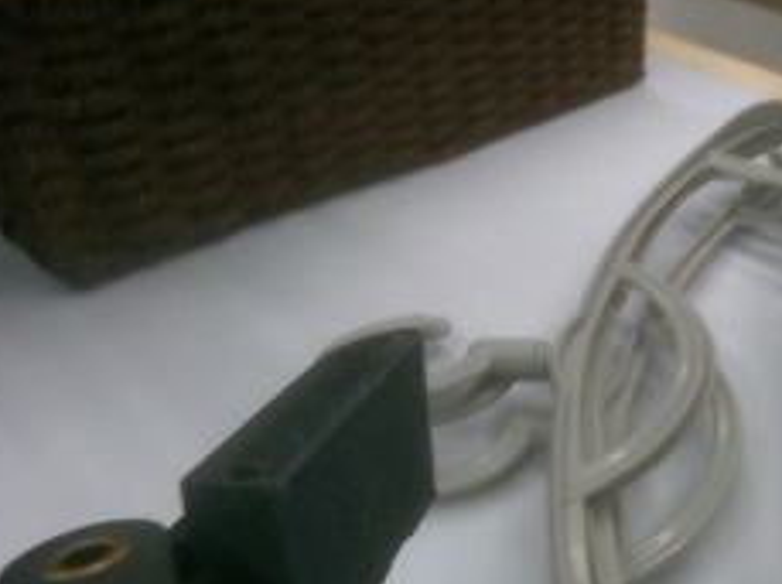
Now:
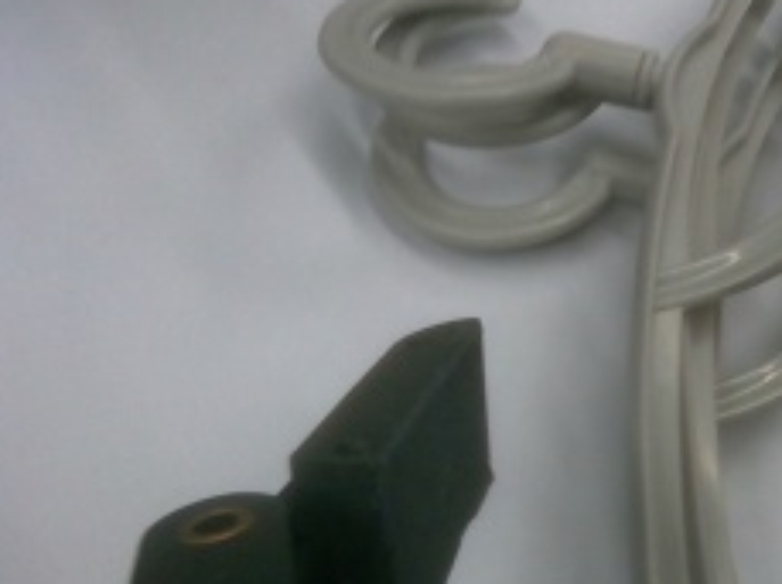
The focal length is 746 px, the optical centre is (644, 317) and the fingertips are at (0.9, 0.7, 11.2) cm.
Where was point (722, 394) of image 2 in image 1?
[625, 562]
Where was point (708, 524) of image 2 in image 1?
out of view
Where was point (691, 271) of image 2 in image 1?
[588, 472]
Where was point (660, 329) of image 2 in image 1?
[569, 517]
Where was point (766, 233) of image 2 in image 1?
[639, 435]
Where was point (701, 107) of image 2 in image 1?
[581, 368]
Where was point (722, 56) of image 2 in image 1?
[592, 333]
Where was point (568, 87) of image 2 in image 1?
[488, 373]
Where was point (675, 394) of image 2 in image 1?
[585, 562]
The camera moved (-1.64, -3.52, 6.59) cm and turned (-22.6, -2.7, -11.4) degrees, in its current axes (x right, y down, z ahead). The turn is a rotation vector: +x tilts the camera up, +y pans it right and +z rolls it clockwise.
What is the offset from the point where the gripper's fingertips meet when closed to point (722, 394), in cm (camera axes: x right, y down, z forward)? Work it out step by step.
In image 1: (625, 562)
Lens distortion: small
With the camera's turn undone = (625, 562) rotated by (22.6, 2.7, 11.4) degrees = (643, 256)
Disparity in y = 256 - 394 = -138 px
Pixels from centre = 256 - 317 = -61 px
Depth = (focal length · move down - pixels from centre · move ahead) / disparity = (746 · (-3.52) - (-61) · 6.59) / (-138) = (-2625.92 - (-401.99)) / (-138) = -2223.93 / (-138) = 16.1 cm
Right of the camera = (x - centre x) · depth / focal length = (722 - 644) · 16.1 / 746 = 1.7 cm
Down from the camera = (y - centre y) · depth / focal length = (394 - 317) · 16.1 / 746 = 1.7 cm
Offset = (right, down, depth) - fingertips = (1.7, 1.7, 16.1) - (0.9, 0.7, 11.2) = (0.8, 1.0, 4.9) cm
Between the fingers? no
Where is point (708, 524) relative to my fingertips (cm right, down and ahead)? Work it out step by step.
In image 1: out of view, so can't triangulate
Depth by eye ≈ 14.6 cm
Right of the camera = (x - centre x) · depth / focal length = (708 - 644) · 14.6 / 746 = 1.3 cm
Down from the camera = (y - centre y) · depth / focal length = (524 - 317) · 14.6 / 746 = 4.1 cm
Offset = (right, down, depth) - fingertips = (1.3, 4.1, 14.6) - (0.9, 0.7, 11.2) = (0.4, 3.4, 3.4) cm
Between the fingers? no
